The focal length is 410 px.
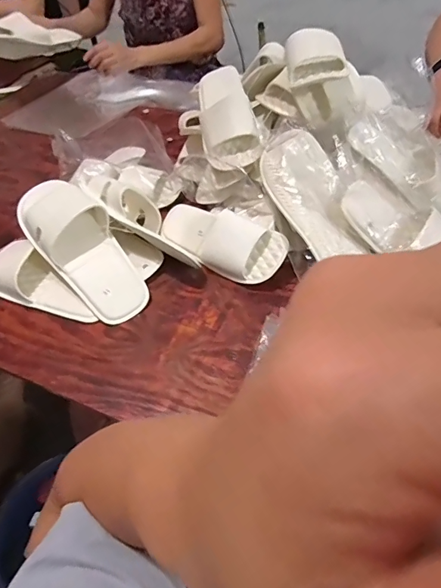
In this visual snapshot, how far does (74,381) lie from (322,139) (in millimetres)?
560

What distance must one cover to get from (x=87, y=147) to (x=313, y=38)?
533 millimetres

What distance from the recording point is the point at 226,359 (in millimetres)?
570

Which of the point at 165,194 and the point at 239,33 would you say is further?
the point at 239,33

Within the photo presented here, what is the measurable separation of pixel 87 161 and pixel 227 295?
41.2 cm

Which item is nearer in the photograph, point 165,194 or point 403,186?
point 403,186

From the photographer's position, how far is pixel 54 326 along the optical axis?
63.1 cm

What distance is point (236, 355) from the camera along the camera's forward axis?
57.4 centimetres

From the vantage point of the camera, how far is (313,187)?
0.641 metres

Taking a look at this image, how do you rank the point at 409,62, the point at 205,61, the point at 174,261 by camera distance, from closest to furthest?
the point at 174,261, the point at 205,61, the point at 409,62

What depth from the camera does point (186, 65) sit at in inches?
50.33

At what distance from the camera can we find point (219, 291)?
65.7cm

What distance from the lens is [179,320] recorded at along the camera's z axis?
62.2 cm

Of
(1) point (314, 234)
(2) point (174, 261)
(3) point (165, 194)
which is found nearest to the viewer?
(1) point (314, 234)

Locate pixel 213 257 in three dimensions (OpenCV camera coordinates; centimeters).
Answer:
(-1.1, -6.0, 66.9)

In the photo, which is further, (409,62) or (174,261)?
(409,62)

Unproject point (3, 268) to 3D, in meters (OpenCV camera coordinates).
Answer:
(-0.364, -0.044, 0.684)

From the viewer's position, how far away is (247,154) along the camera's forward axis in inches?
27.19

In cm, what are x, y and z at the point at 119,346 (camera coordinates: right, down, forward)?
(-14.9, 7.7, 59.9)

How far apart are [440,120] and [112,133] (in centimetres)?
73.2

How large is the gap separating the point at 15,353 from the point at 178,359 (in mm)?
243

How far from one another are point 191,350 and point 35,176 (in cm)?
60.1

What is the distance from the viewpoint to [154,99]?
1.094m
